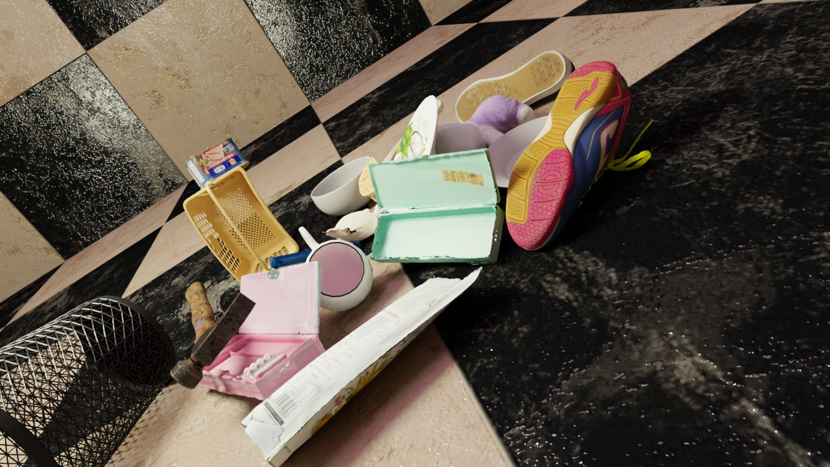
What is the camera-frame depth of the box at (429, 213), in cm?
73.1
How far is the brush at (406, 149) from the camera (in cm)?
107.6
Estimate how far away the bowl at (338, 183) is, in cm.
110.3
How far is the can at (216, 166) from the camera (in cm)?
107.8
